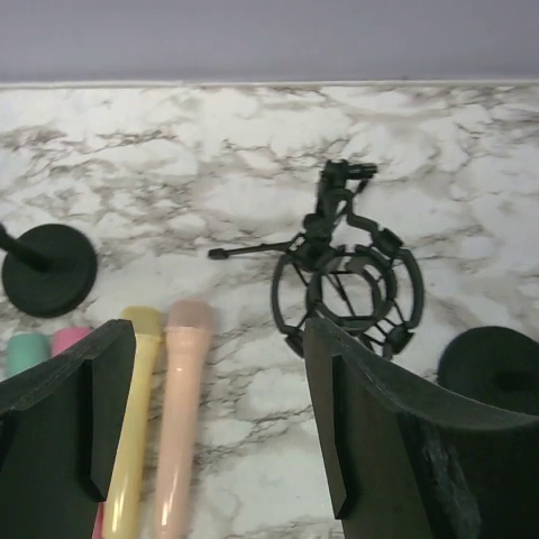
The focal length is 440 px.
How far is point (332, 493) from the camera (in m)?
0.108
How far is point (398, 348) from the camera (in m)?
0.266
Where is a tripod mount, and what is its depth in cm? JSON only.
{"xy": [319, 263], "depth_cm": 27.9}
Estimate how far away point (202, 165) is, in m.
0.530
